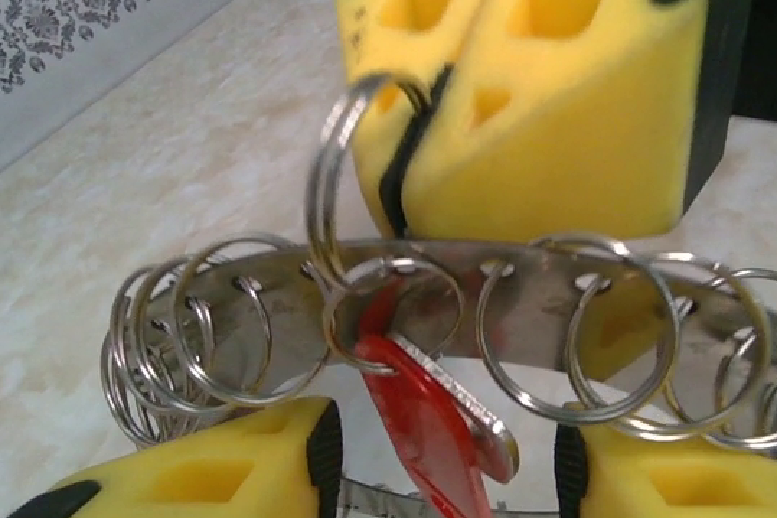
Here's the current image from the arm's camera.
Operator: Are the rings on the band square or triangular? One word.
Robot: Round.
Operator: Tell me the gap between the fingertips and the spot located at (x=431, y=440).
Robot: 0.011 metres.
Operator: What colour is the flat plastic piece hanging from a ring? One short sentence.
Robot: It is red.
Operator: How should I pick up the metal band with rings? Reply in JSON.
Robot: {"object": "metal band with rings", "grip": "pinch the band between the rings", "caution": "lift slowly so the loose rings don't snag"}
